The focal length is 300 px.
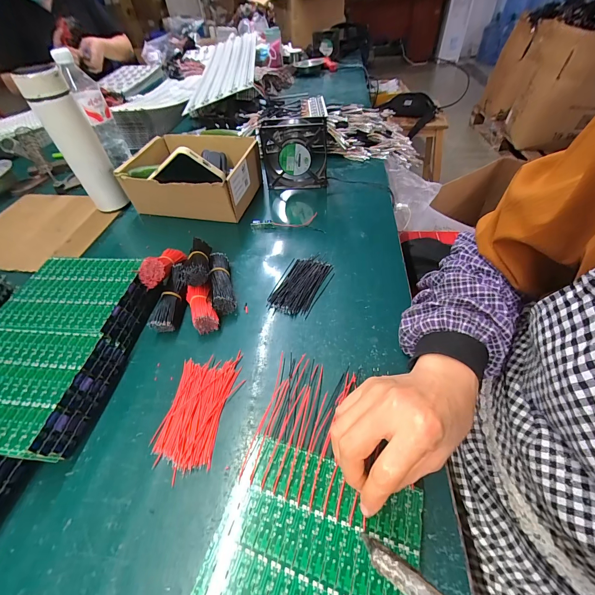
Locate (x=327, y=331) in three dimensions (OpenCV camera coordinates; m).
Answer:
(0.038, 0.043, 0.372)

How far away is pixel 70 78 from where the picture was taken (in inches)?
22.59

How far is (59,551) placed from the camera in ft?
0.806

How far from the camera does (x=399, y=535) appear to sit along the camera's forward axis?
8.86 inches

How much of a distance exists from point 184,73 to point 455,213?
1.216 m

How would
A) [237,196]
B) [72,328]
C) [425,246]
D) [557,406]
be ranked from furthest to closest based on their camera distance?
[425,246]
[237,196]
[72,328]
[557,406]

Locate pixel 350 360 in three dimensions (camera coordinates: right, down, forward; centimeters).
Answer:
(6.0, 7.2, 34.2)

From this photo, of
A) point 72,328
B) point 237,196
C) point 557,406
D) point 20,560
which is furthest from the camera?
point 237,196

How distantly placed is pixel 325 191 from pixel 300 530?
0.541m

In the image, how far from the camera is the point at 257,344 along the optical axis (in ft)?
1.208

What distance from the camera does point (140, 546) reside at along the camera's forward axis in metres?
0.244

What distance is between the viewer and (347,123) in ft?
2.177

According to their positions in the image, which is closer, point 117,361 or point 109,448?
point 109,448

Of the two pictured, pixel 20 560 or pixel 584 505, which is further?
pixel 20 560

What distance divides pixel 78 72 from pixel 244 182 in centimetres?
38.9

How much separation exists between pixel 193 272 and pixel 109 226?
31.2 centimetres

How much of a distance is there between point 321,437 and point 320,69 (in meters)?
1.434

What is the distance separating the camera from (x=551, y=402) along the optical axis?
0.744 feet

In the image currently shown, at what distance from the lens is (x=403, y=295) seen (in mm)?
403

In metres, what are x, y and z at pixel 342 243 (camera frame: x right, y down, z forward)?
(0.072, -0.089, 0.485)

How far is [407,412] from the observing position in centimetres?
21.2

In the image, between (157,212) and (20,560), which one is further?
(157,212)

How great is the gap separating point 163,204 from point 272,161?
0.290 metres
